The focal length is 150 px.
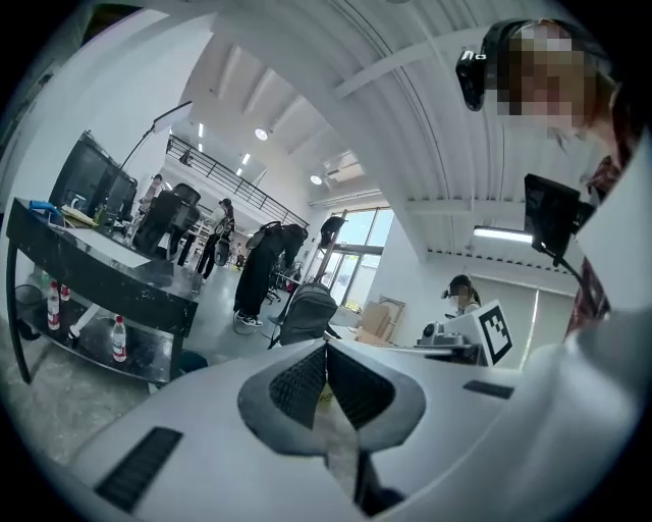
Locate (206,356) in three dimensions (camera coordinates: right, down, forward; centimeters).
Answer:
(-84.7, 65.8, 83.1)

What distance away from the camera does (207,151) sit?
4.038 metres

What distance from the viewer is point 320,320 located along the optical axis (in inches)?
38.79

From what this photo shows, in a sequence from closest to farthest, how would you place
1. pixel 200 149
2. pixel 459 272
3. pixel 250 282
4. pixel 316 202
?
pixel 250 282
pixel 459 272
pixel 200 149
pixel 316 202

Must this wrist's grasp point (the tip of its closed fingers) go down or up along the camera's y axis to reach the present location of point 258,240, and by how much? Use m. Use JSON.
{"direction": "up", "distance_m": 0.339}

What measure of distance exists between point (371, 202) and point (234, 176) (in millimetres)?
5495

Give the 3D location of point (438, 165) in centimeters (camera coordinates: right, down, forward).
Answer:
(136.9, -119.1, 140.8)

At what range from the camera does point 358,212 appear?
6.278 meters

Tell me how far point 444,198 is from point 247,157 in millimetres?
6587

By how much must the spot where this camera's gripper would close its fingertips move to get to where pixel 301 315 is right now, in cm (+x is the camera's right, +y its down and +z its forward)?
(-15.2, 25.6, 77.9)

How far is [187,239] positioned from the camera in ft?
7.355

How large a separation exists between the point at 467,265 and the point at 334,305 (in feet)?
12.497

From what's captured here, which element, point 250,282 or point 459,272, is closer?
point 250,282

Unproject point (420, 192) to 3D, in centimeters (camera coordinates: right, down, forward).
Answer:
(146.4, -111.0, 201.0)

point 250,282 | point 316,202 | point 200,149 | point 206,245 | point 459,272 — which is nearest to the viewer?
point 250,282

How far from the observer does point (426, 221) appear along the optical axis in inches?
101.32

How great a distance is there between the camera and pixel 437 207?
1.934 meters

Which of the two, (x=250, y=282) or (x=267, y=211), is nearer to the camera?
(x=250, y=282)

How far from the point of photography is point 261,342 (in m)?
1.461

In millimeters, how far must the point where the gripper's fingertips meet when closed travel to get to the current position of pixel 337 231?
1106

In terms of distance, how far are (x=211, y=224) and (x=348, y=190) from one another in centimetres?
523.6

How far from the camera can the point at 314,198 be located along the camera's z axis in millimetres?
7019

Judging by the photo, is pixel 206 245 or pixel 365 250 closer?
pixel 206 245

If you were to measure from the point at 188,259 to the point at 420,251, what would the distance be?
5.712 meters

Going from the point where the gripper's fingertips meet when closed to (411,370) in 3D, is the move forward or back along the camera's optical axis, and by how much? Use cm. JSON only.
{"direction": "back", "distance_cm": 5.5}

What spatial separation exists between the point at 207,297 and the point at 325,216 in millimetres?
6084

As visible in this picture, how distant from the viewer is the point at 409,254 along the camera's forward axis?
12.871ft
